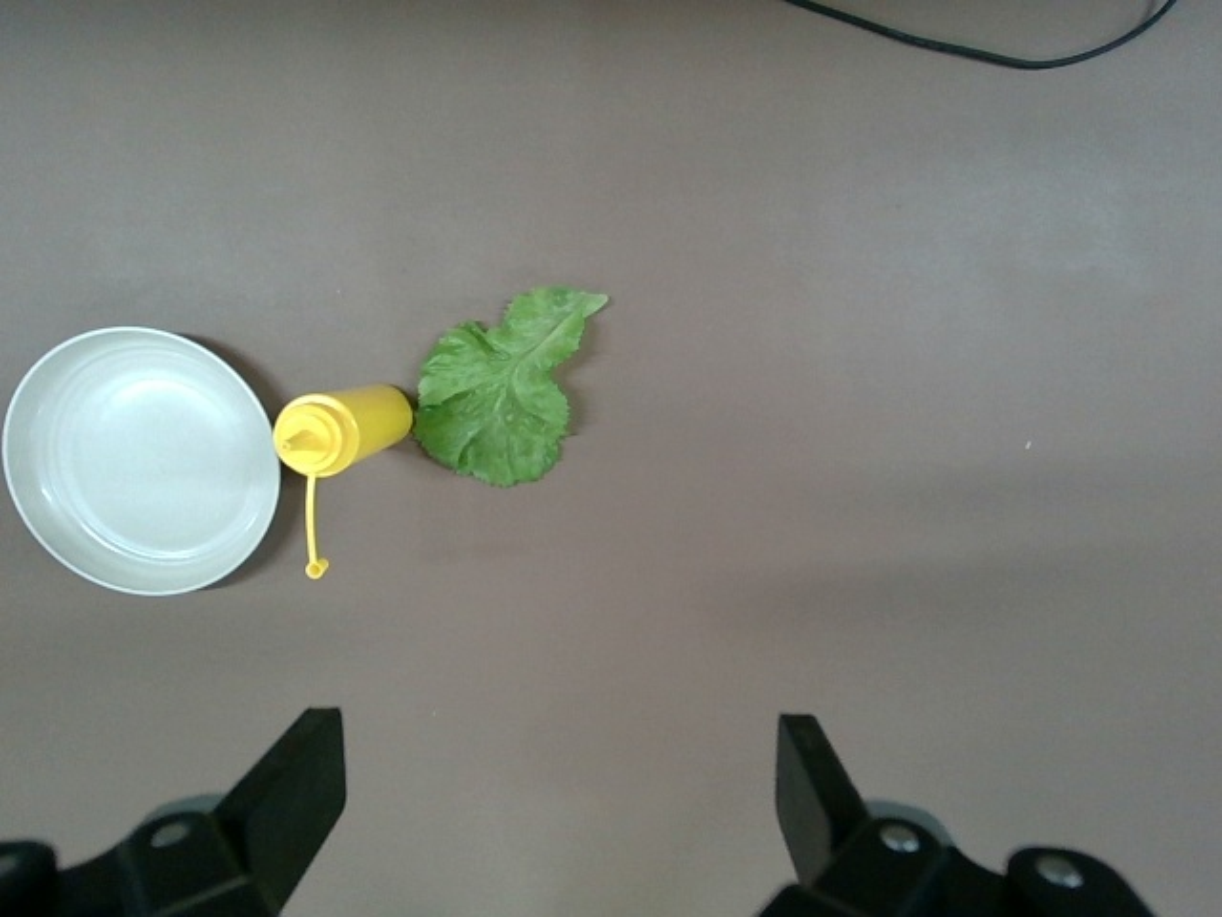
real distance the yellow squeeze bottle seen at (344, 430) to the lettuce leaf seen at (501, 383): 14.4 cm
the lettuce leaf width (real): 10.1 cm
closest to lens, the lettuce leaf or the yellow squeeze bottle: The yellow squeeze bottle
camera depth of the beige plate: 55.1 cm
